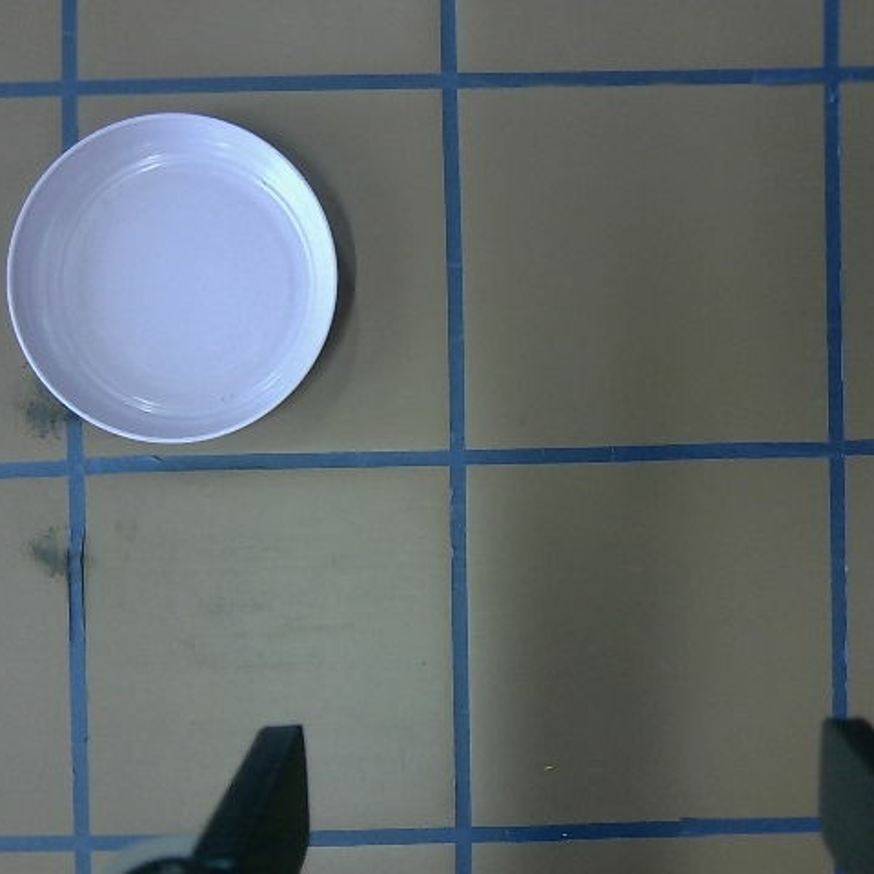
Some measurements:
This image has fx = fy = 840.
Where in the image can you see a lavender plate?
[173, 277]
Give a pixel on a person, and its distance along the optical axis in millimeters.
not in view
